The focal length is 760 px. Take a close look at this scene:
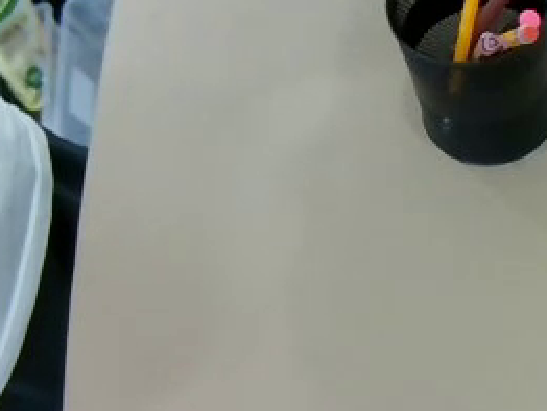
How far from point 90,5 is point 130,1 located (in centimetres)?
135.9

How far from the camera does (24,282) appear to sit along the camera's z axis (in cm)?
63.4

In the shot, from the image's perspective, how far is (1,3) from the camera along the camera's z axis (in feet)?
5.930

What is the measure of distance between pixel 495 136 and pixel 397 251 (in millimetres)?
84

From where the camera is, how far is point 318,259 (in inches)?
17.01

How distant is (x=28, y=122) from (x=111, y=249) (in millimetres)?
279

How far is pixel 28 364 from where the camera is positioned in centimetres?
68.1

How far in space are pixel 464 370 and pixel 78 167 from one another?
500mm

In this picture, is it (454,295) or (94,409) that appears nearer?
(454,295)

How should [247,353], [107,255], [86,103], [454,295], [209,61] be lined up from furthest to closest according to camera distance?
[86,103] → [209,61] → [107,255] → [247,353] → [454,295]

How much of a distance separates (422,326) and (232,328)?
4.36 inches

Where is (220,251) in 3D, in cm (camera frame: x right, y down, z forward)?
(-3.3, 2.8, 45.8)

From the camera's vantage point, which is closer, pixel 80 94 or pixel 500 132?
pixel 500 132

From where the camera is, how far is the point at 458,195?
1.369ft

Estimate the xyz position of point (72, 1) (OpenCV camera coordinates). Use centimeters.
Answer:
(-52.8, -52.0, 186.2)

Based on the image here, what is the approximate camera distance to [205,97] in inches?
20.30

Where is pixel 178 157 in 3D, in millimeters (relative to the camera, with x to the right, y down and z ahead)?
(-64, -32, 501)

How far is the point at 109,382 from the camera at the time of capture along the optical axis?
0.448m

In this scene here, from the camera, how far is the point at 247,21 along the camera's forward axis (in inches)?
20.95

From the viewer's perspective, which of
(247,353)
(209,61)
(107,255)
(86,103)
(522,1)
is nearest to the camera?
(522,1)

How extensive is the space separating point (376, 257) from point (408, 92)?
109mm

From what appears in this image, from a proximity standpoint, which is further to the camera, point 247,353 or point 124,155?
point 124,155

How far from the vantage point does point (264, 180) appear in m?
0.469
